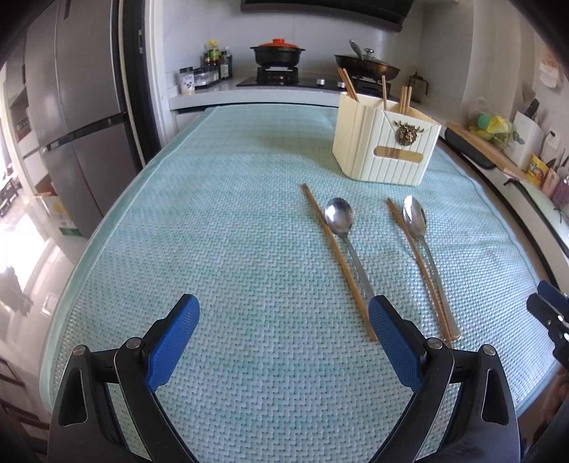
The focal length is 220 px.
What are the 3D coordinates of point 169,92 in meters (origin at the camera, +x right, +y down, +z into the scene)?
(-0.421, -0.533, 0.611)

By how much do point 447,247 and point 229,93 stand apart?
759 mm

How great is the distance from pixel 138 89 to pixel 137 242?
0.681 metres

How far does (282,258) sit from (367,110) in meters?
0.226

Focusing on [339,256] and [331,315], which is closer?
[331,315]

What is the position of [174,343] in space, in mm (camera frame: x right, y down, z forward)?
(-47, 47, 79)

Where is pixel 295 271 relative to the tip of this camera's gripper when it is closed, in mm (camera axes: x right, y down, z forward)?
(13, 0, 81)

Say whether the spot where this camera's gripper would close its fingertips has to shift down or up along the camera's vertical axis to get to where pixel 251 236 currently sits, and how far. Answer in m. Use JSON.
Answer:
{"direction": "up", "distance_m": 0.034}

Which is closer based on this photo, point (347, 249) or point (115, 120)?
point (347, 249)

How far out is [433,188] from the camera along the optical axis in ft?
1.126

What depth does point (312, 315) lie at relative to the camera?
0.590 feet

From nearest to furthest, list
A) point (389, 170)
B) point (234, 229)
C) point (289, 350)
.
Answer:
point (289, 350)
point (234, 229)
point (389, 170)

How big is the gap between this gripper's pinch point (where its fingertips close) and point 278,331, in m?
0.058

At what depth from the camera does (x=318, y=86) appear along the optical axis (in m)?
0.702

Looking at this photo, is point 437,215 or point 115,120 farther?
point 115,120

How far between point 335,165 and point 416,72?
1.152 m

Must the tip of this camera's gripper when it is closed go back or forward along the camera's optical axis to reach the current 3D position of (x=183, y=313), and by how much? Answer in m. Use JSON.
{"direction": "back", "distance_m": 0.038}

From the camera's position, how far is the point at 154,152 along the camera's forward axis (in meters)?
0.710

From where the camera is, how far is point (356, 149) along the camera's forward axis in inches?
11.74

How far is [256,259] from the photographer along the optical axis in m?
0.221

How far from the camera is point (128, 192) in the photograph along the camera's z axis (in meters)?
0.300

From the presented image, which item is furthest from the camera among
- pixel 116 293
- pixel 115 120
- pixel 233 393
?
pixel 115 120

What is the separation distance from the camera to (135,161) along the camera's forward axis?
0.734 m

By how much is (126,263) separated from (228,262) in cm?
12.8

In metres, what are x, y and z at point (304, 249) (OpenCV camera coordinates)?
(0.023, 0.015, 0.231)

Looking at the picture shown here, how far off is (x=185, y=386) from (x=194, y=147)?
42.4 centimetres

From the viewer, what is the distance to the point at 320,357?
0.152 m
